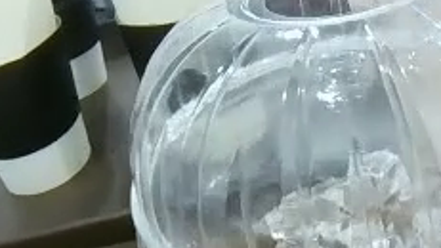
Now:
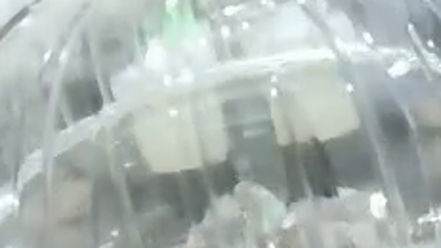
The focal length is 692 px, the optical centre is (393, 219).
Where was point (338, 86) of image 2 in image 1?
moved
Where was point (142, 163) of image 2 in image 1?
moved
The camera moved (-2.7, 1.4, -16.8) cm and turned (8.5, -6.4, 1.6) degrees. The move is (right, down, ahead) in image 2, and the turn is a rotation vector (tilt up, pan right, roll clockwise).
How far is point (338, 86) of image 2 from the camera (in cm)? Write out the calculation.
Match in image 1: it moved, so can't triangulate
Estimated depth ~ 8.0 cm
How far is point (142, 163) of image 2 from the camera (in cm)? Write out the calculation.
Match in image 1: it moved, so can't triangulate
Estimated depth ~ 7.7 cm
